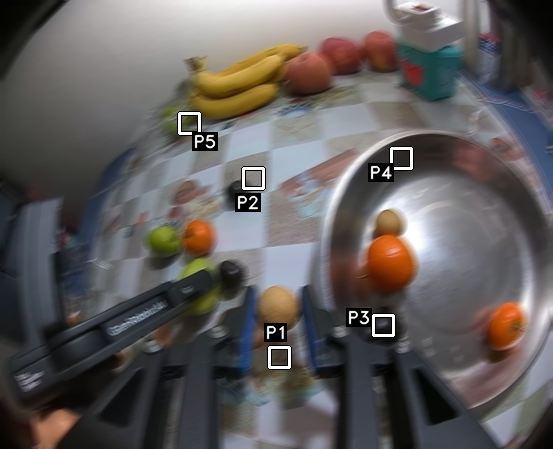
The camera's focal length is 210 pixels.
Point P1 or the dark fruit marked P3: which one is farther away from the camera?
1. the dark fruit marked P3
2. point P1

2.

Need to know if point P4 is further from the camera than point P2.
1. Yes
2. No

2.

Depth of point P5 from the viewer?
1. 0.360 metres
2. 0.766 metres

1.

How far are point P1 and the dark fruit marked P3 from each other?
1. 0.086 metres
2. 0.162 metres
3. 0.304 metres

1.

